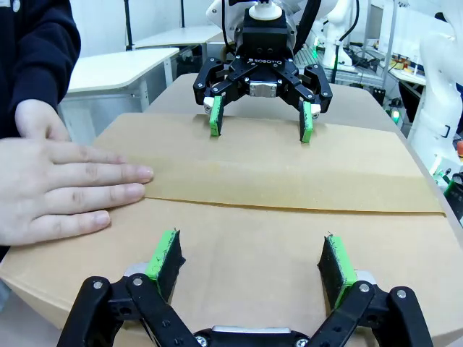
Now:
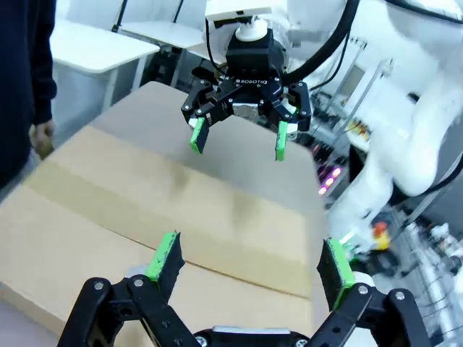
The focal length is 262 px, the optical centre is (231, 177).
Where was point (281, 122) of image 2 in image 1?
moved
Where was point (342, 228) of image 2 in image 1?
[428, 153]
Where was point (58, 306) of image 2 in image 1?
hidden
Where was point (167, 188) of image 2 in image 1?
[229, 135]
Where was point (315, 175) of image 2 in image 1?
[381, 108]
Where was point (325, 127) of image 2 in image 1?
[369, 72]
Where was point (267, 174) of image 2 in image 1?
[333, 117]
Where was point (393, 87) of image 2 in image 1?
[417, 13]
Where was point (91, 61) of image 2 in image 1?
[115, 78]
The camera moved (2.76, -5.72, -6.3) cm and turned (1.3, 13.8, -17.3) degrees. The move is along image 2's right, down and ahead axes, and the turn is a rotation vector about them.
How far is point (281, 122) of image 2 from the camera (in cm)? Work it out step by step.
In image 1: it moved, so can't triangulate
Estimated depth ~ 27.1 cm
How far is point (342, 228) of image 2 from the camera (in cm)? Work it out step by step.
In image 1: (428, 153)
Lens distortion: too large to triangulate
Estimated depth ~ 68.1 cm
